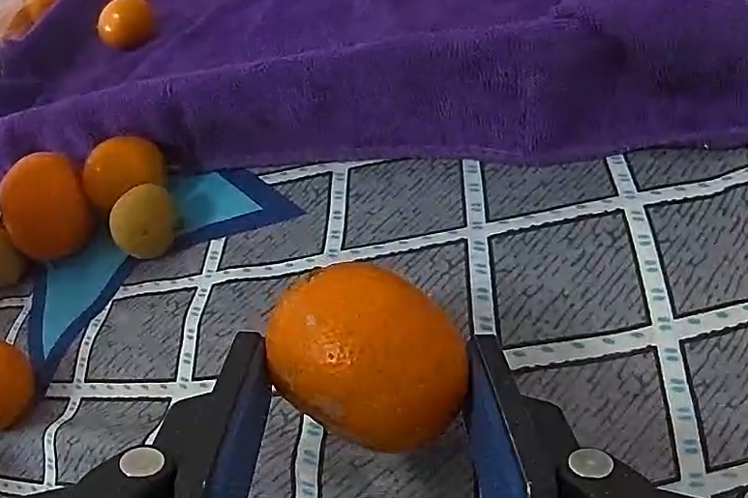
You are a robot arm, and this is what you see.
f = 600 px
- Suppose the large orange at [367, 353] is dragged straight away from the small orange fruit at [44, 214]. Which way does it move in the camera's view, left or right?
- right
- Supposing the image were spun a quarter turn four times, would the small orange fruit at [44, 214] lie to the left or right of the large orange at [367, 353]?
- left
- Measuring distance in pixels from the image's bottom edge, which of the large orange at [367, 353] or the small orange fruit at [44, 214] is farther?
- the small orange fruit
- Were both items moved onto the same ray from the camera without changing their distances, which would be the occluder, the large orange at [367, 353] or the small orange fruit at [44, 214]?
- the large orange
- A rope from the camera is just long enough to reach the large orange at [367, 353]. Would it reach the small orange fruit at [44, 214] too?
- no
